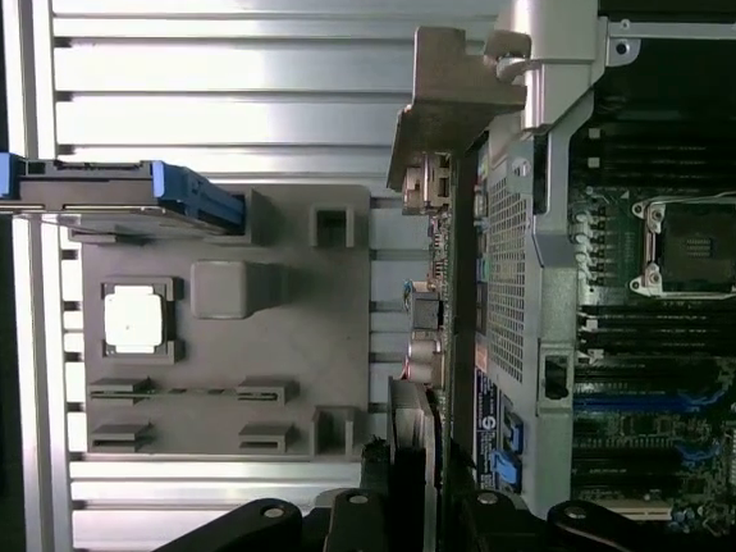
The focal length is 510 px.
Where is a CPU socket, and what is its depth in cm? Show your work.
Location: (700, 240)
Endpoints: (695, 197), (695, 297)
Apparent span = 297 - 197 = 100 px
Physical span ≈ 7.4 cm
Depth = focal length * physical span / apparent span = 510 * 7.4 / 100 = 37.7 cm
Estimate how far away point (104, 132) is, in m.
0.39
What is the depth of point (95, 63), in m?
0.38
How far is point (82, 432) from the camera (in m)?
0.40
